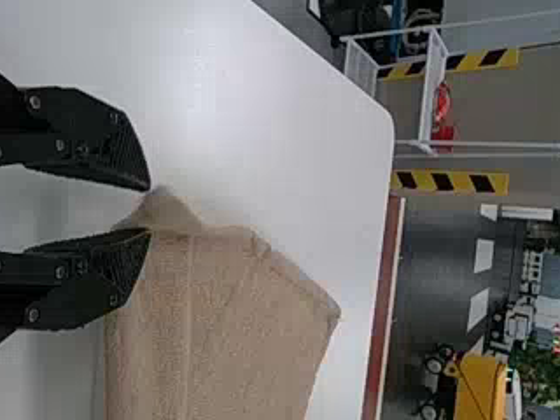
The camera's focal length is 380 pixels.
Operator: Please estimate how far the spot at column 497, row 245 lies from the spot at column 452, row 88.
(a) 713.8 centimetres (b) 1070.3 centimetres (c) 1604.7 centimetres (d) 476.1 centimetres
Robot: a
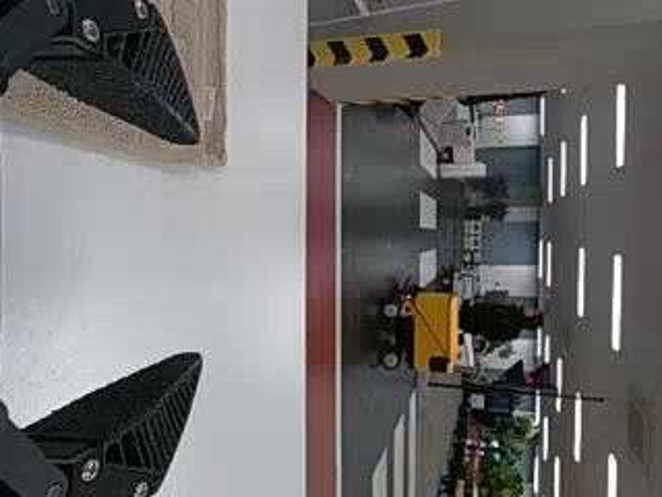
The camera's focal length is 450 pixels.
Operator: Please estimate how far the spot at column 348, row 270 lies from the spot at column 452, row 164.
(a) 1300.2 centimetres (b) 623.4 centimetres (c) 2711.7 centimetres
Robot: b
